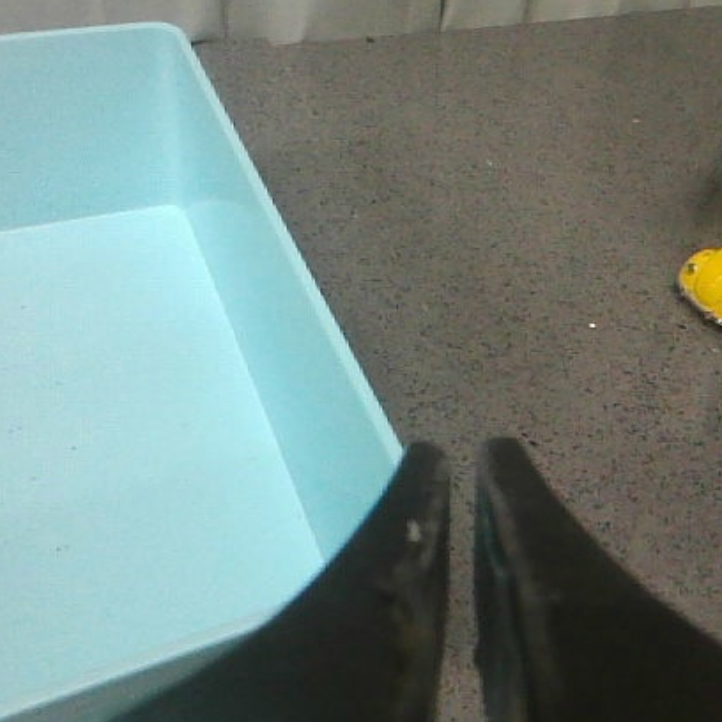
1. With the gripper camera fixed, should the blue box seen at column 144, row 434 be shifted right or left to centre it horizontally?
right
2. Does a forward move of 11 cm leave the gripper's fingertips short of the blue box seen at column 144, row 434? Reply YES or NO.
YES
